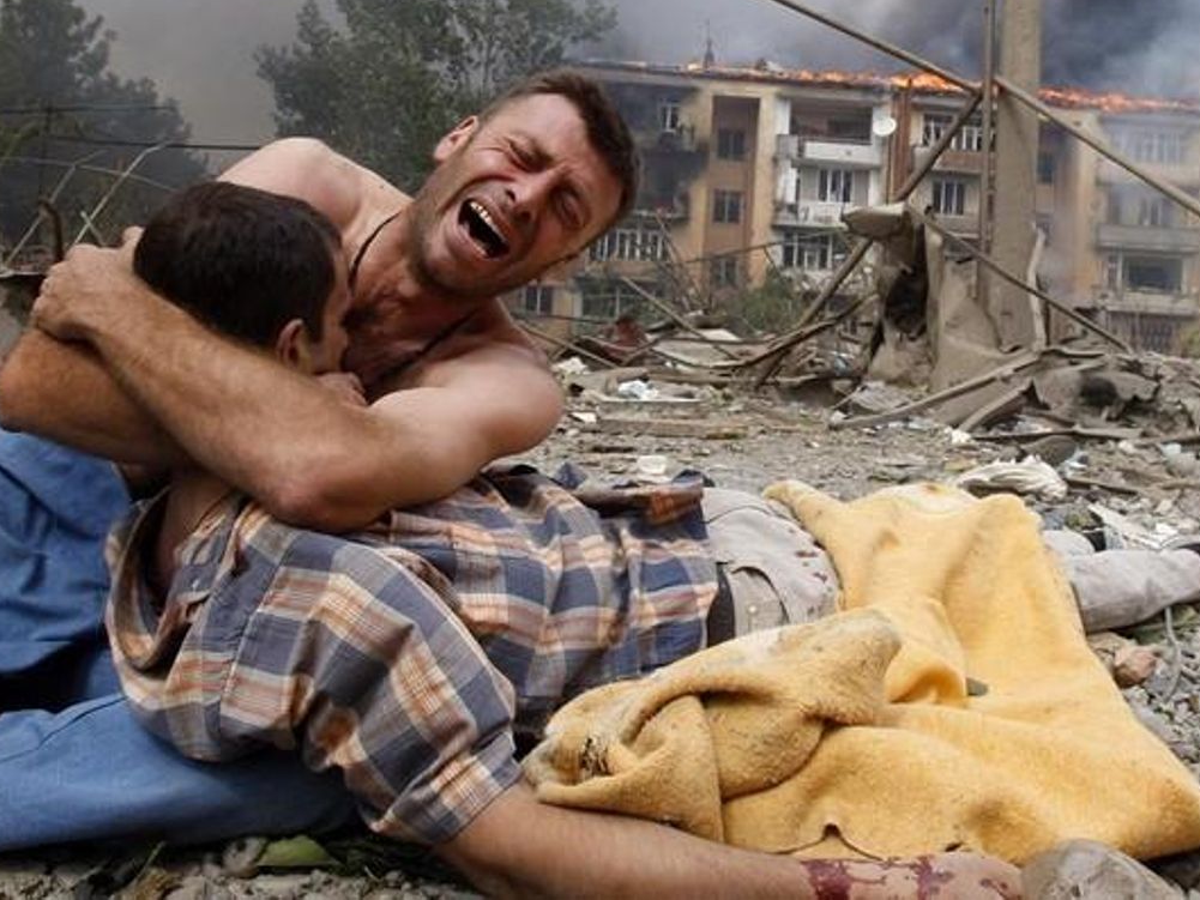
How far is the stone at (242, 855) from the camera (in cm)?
147.9
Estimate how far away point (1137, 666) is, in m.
2.17
